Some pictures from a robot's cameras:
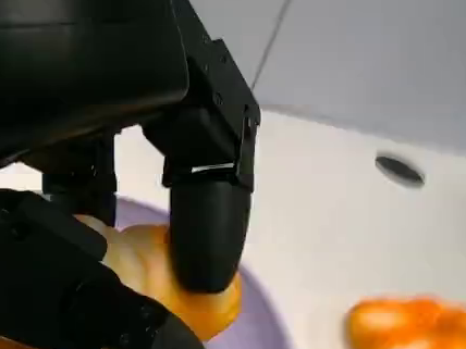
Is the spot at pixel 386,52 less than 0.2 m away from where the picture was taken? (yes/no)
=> No
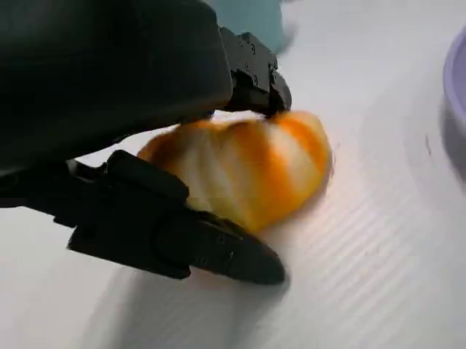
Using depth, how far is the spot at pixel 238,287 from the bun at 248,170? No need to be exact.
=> 0.05 m
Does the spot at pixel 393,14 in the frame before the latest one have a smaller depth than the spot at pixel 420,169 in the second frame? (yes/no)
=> No
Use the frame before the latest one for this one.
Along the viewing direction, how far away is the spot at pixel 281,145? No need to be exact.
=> 0.41 m
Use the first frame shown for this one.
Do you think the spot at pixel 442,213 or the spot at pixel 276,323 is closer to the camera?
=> The spot at pixel 276,323
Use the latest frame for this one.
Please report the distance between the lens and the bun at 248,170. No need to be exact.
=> 0.13 m
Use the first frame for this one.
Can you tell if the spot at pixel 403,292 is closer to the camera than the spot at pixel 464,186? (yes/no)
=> Yes
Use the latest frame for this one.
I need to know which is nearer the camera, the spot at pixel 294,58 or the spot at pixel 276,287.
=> The spot at pixel 276,287
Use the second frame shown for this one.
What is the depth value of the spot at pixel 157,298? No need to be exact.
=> 0.14 m
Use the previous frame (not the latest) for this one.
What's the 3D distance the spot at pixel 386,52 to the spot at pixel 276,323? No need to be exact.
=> 0.30 m
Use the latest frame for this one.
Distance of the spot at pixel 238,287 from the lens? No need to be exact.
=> 0.13 m
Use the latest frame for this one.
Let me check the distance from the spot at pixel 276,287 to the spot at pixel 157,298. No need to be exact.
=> 0.06 m
